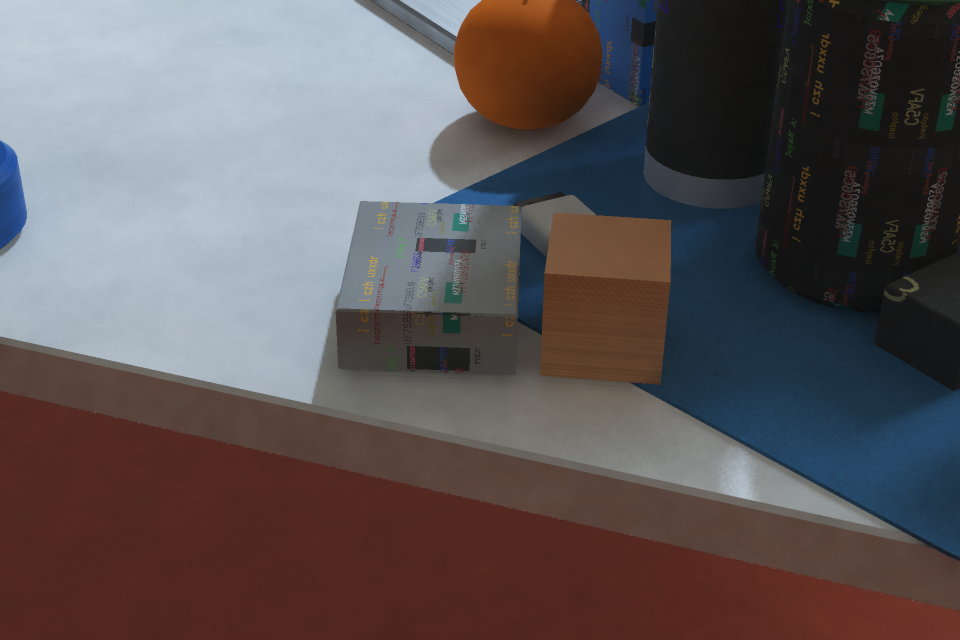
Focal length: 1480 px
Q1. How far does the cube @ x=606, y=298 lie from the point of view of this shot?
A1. 21.4 inches, roughly.

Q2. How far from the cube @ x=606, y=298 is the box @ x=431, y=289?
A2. Roughly 2.7 inches.

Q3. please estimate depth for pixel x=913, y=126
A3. Pixel x=913, y=126 sits about 21.8 inches away.

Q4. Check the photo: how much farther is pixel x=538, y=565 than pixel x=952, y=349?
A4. Close to 33.2 inches.

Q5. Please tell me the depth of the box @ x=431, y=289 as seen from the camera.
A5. The box @ x=431, y=289 sits about 22.2 inches away.

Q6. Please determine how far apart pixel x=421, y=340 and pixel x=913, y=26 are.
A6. I'd say 8.4 inches.

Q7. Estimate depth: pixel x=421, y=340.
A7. Roughly 22.0 inches from the viewpoint.

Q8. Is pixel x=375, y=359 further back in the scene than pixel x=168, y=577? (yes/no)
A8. no

